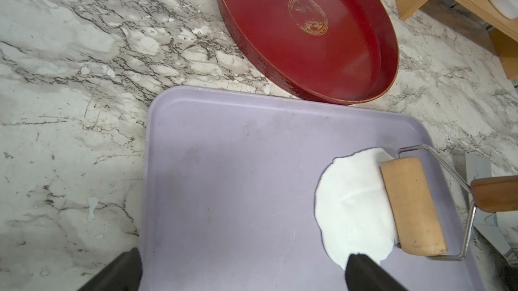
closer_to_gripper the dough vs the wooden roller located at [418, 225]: The dough.
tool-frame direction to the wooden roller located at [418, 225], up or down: Down.
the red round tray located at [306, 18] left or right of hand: Right.
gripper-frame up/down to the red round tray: Up: 88 mm.
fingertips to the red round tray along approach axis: 308 mm.
